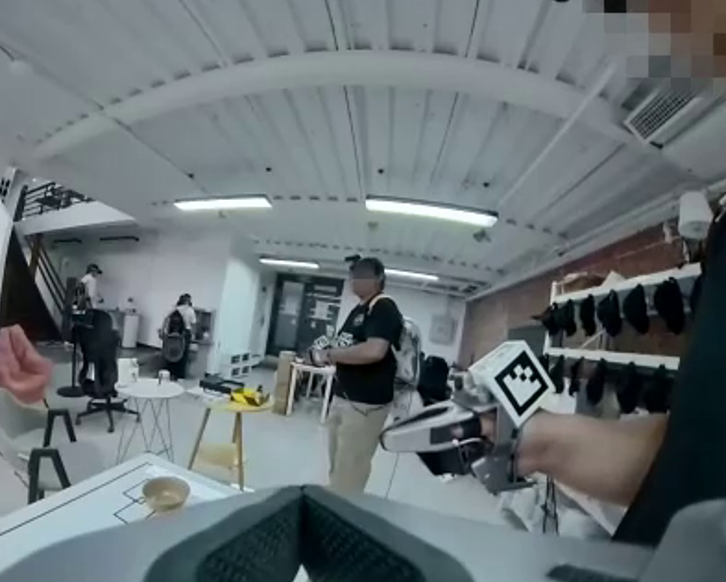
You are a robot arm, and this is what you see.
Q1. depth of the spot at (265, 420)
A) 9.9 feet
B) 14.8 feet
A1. A)

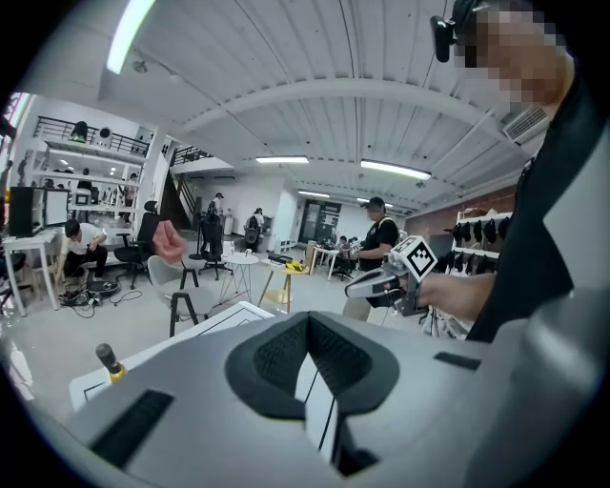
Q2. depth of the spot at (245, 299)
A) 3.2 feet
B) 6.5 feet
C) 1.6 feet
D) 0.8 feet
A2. B)

